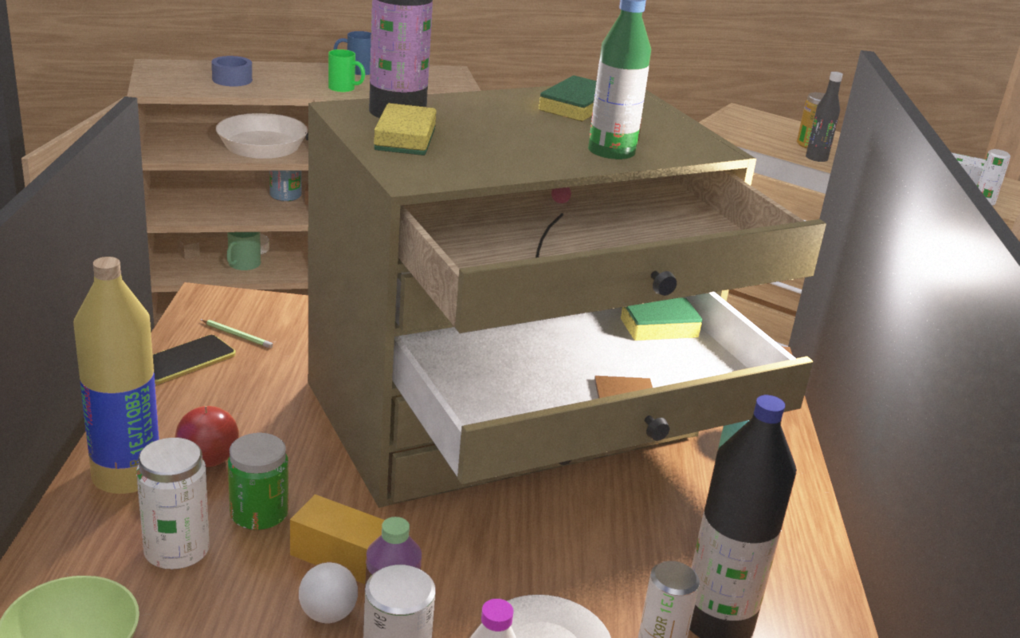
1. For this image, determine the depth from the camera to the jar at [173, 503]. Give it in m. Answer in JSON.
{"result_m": 1.30}
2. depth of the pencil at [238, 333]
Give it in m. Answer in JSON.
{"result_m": 1.82}
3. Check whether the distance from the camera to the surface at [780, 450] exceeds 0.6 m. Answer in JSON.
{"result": true}
